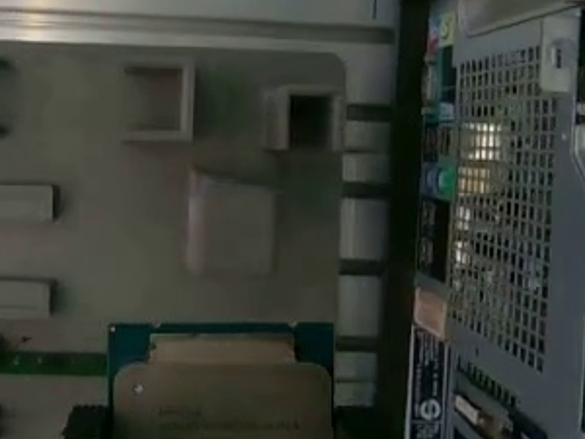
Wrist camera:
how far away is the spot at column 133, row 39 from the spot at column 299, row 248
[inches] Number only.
5.3
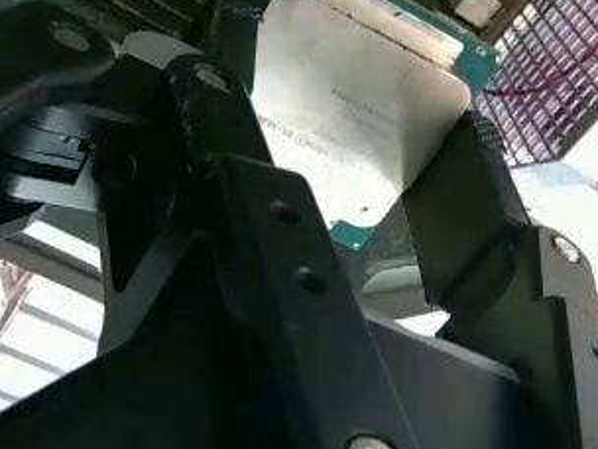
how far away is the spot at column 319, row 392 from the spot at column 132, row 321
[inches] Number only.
1.6
